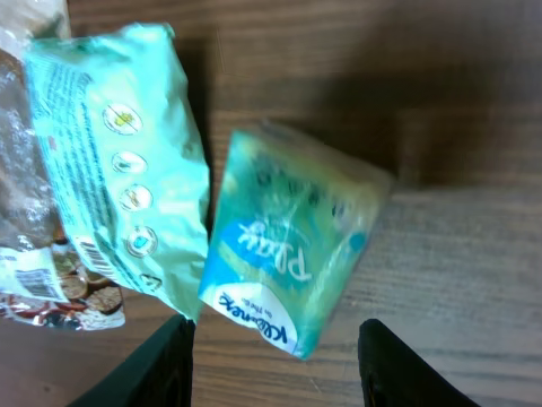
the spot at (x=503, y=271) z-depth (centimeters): 12.0
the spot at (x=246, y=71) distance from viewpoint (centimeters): 13.3
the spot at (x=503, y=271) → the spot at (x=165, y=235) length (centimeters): 12.7
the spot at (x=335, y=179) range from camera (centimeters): 10.6
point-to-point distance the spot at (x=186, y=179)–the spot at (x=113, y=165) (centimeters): 2.7
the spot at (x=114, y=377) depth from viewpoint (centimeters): 6.5
